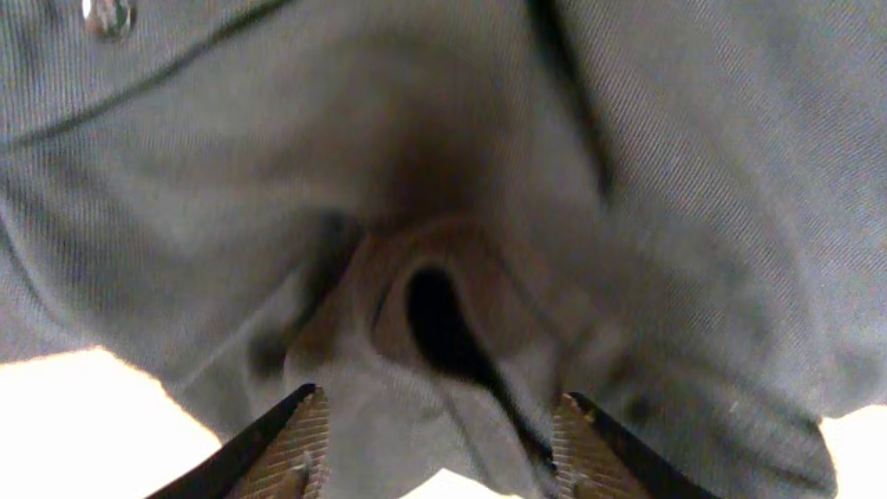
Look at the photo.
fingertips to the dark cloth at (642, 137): 7 cm
